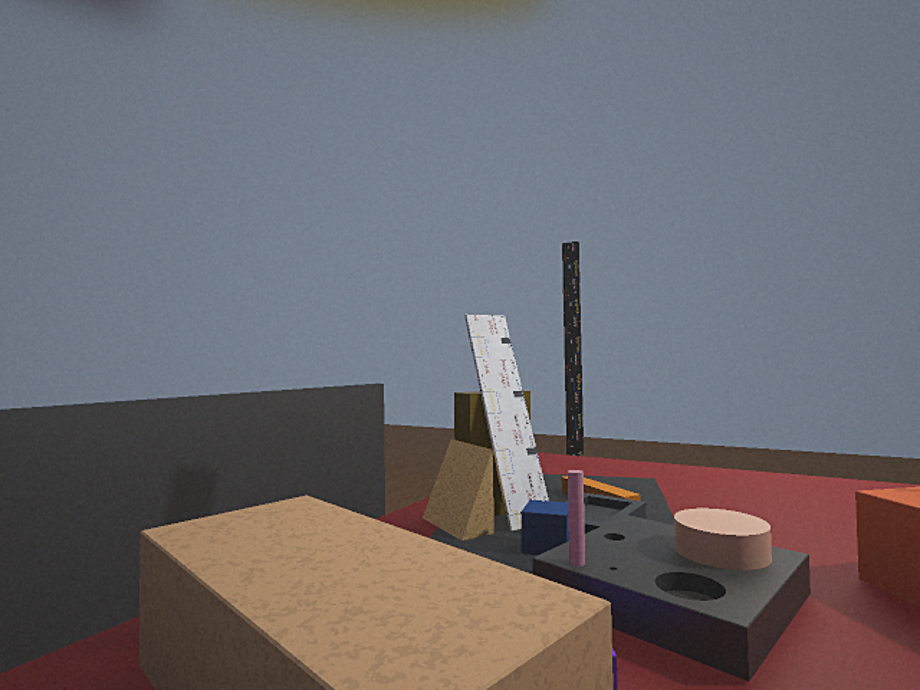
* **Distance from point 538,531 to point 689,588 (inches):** 4.6
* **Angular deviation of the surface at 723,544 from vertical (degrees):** 0
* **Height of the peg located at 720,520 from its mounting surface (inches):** 0.8
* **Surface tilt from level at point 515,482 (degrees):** 69
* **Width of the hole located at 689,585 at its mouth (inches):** 1.4
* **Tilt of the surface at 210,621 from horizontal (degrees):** 90
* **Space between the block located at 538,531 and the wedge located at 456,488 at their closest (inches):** 1.3
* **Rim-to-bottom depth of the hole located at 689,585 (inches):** 0.4
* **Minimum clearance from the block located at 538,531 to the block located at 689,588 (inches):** 0.7
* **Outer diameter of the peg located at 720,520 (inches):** 2.1
